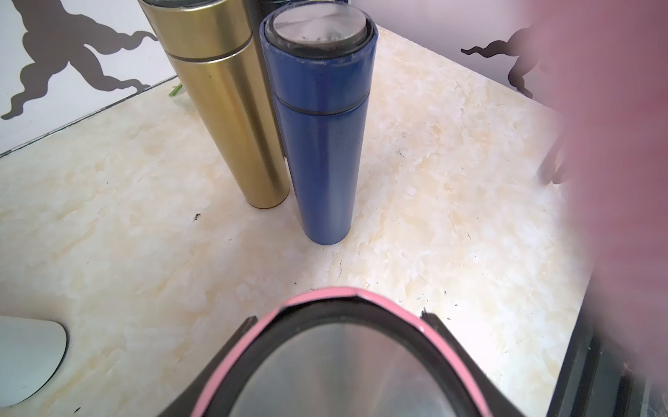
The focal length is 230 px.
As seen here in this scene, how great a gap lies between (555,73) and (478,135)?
9.73 inches

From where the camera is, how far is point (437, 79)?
482 millimetres

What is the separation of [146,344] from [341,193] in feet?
0.800

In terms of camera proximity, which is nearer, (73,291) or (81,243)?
(73,291)

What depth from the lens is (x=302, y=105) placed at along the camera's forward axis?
0.130m

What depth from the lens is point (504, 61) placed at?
0.519 meters

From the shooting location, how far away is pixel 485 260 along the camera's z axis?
295 millimetres

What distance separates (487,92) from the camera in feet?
1.524

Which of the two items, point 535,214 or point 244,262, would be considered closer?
point 244,262

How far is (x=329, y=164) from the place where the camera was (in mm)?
168

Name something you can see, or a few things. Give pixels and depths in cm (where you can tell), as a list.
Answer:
- steel lid (339, 371)
- blue thermos (321, 145): 15.2 cm

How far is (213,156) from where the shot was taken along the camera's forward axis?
359mm

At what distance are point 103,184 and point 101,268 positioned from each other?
0.123 meters

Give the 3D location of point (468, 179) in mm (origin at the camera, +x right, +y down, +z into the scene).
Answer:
(201, -29, 356)

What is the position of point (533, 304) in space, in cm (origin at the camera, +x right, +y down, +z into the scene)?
(22.9, 11.4, 27.1)

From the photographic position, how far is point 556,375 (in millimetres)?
237

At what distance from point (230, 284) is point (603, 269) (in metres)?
0.460

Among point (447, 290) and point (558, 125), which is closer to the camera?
point (447, 290)
